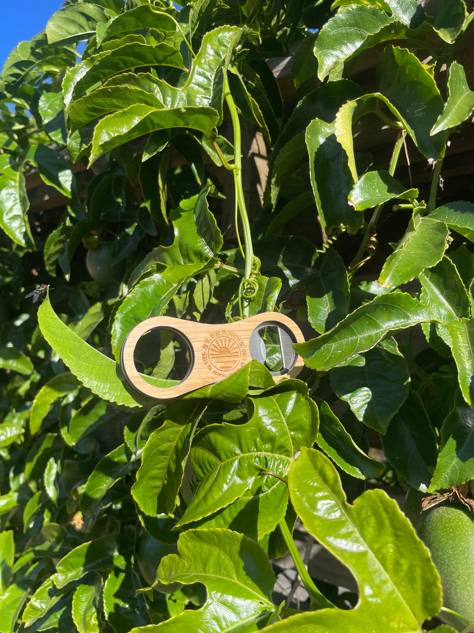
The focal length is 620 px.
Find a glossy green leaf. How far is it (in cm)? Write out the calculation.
Pixel: (167, 269)
Edges: (112, 346), (208, 211)
Span in pixels = sqrt((208 - 112)^2 + (346 - 211)^2) = 166 px
Real span: about 11.4 cm
Distance from the camera = focal length * real span / span in pixels = 620 * 11.4 / 166 = 42.6 cm
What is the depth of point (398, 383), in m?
0.39
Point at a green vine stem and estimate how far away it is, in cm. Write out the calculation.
Pixel: (242, 204)
Edges: (227, 80), (248, 316)
Span in pixels = sqrt((248 - 227)^2 + (316 - 80)^2) = 237 px
Real span: about 16.6 cm
Distance from the camera = focal length * real span / span in pixels = 620 * 16.6 / 237 = 43.4 cm
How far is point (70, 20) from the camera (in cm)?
56.7
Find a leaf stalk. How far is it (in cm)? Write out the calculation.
Pixel: (303, 572)
Edges: (279, 522), (322, 608)
Span in pixels = sqrt((322 - 279)^2 + (608 - 522)^2) = 96 px
Real span: about 5.0 cm
Distance from the camera = focal length * real span / span in pixels = 620 * 5.0 / 96 = 32.3 cm
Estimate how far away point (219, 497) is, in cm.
33.9
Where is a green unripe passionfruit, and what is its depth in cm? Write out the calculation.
Pixel: (103, 264)
Edges: (94, 248), (111, 280)
Span in pixels = sqrt((111 - 94)^2 + (280 - 248)^2) = 36 px
Real span: about 4.0 cm
Distance from the camera = focal length * real span / span in pixels = 620 * 4.0 / 36 = 68.9 cm
